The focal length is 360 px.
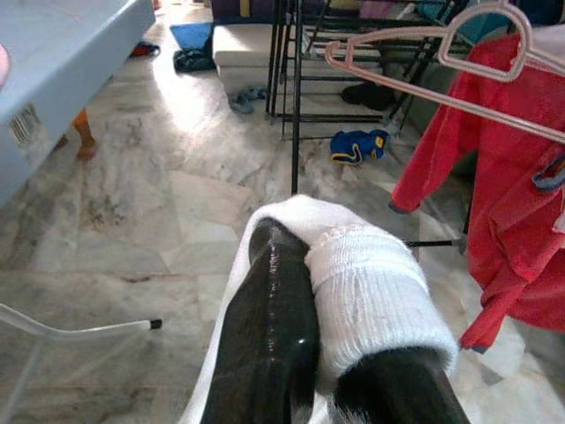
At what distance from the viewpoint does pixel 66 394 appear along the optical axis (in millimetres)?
753

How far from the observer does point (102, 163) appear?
125.7 centimetres

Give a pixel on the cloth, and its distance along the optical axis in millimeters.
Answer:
[366, 287], 59 millimeters

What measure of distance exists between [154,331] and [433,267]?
0.767 m

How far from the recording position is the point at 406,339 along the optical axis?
0.055 metres

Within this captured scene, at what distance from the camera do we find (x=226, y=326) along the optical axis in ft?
0.236

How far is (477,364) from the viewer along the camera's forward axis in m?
0.836

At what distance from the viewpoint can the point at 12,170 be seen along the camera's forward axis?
0.213 metres

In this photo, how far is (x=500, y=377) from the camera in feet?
2.690

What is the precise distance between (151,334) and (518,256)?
76.7 centimetres

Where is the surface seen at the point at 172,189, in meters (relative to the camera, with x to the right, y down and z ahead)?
(-0.375, -0.073, 1.189)

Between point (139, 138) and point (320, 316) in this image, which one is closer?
point (320, 316)

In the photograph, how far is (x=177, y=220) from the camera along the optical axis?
1.093 meters

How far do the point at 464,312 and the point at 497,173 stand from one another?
505 mm

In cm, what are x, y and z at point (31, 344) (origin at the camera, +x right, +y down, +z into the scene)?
(-57.5, 30.0, 80.3)

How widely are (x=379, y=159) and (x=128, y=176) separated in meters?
0.918

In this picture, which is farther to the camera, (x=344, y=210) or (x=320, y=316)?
(x=344, y=210)

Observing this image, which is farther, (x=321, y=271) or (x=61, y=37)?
(x=61, y=37)
